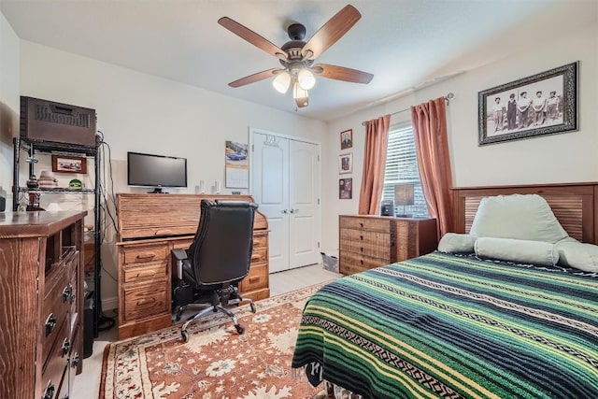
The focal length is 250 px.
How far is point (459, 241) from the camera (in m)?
2.086
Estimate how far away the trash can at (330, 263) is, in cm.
394.7
